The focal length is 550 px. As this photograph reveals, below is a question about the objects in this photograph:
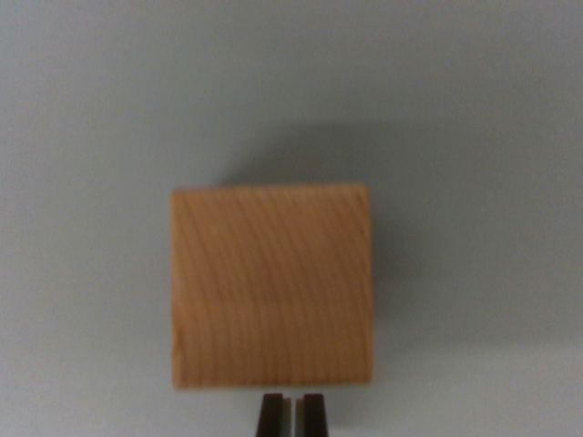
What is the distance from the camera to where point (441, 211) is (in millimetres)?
164

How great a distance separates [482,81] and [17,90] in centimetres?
13.5

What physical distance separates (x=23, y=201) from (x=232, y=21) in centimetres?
8.0

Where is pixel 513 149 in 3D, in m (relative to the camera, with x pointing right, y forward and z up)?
(0.064, 0.164, 0.022)

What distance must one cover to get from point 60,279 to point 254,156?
0.066 meters

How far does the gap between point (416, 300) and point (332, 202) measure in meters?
0.060

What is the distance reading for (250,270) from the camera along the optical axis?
118mm

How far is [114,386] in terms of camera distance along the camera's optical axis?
0.532 ft

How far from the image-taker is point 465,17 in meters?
0.164

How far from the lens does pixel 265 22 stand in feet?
0.534

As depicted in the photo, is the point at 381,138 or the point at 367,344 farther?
the point at 381,138

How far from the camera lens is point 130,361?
16.2 centimetres

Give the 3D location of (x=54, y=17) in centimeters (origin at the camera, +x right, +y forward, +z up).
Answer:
(-6.9, 16.2, 6.0)

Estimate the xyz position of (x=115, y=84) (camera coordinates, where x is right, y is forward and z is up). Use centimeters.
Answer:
(-5.2, 16.2, 4.1)

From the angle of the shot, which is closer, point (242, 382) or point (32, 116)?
point (242, 382)

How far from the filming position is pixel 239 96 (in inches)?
6.41

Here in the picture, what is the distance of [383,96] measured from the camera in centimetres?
16.4

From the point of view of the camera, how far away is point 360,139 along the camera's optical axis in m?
0.163

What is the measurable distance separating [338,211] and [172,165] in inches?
2.54

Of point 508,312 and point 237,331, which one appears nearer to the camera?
point 237,331

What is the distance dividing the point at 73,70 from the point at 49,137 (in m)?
0.020
